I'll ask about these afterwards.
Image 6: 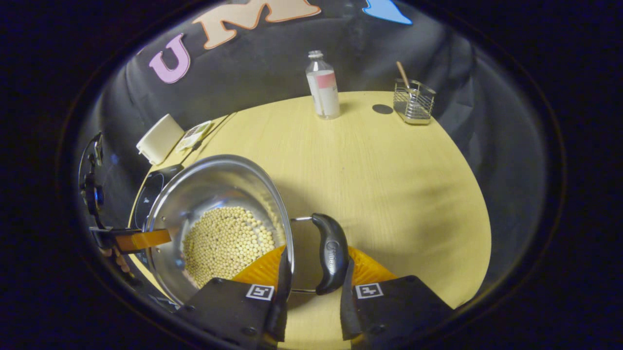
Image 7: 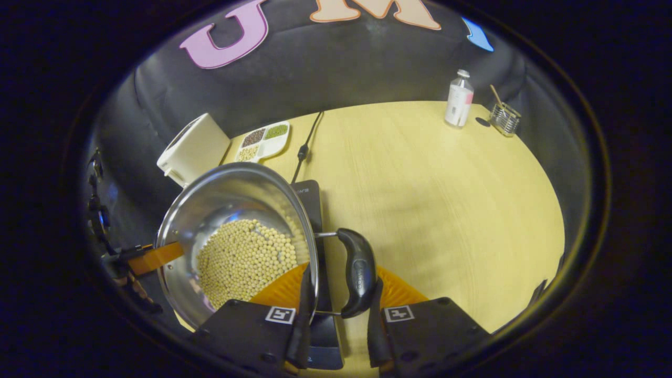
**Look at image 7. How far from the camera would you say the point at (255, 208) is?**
Its depth is about 22 cm.

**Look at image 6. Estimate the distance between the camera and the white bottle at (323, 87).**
About 28 cm from the camera.

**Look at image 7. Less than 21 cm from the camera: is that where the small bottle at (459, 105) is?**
no

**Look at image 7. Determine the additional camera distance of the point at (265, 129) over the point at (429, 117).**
It's 7 cm farther away.

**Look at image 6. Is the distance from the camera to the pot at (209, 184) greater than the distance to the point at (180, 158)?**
no

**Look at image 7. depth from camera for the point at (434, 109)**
Approximately 40 cm.

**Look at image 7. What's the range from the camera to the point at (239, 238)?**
Around 21 cm.

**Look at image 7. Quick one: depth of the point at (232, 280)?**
Around 18 cm.

